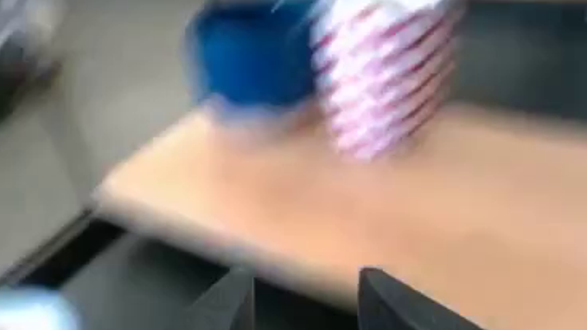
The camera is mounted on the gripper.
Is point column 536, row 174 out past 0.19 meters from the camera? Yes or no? yes
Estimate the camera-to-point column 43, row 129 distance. 2.252 meters
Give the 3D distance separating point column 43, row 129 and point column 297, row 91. 2.172 meters
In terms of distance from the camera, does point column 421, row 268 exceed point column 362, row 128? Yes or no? no
